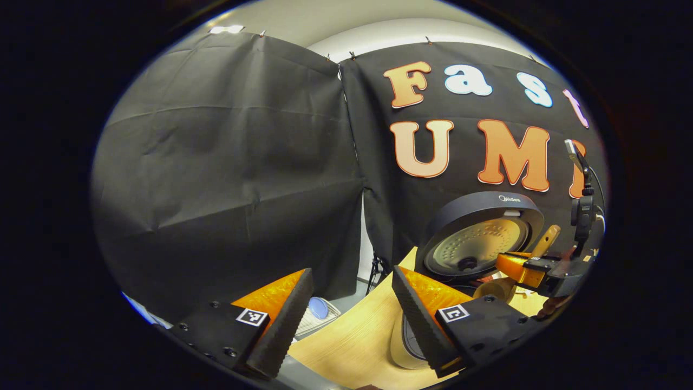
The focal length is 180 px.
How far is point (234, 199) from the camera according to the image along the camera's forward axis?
1.562 feet

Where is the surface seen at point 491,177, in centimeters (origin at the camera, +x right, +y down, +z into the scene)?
(61.6, -10.2, 53.6)

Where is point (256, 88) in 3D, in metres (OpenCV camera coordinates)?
(-0.358, -0.498, 0.481)

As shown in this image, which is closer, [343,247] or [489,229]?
[489,229]

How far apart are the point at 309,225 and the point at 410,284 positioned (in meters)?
0.70

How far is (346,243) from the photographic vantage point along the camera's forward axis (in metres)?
1.10

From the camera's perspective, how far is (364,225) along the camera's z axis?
1179 mm

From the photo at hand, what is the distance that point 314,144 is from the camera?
77.2 centimetres

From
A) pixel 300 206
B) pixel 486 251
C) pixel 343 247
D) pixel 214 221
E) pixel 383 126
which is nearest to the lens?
pixel 486 251

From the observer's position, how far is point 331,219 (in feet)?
2.96

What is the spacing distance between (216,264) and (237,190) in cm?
30.7

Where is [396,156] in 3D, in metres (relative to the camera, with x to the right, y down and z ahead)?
(0.284, -0.269, 0.926)

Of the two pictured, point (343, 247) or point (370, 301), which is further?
point (343, 247)

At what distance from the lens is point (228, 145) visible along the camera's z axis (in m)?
0.44

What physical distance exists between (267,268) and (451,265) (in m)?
0.66

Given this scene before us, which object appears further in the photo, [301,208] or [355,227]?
[355,227]

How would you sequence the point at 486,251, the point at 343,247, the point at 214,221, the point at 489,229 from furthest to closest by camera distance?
the point at 343,247
the point at 214,221
the point at 486,251
the point at 489,229

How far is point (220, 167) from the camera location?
42.8 cm

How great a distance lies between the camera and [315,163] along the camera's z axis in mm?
784

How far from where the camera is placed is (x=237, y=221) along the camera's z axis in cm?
48.8

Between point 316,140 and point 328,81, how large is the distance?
0.53 m

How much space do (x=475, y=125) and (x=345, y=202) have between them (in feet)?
2.69

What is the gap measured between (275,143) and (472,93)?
0.90 meters
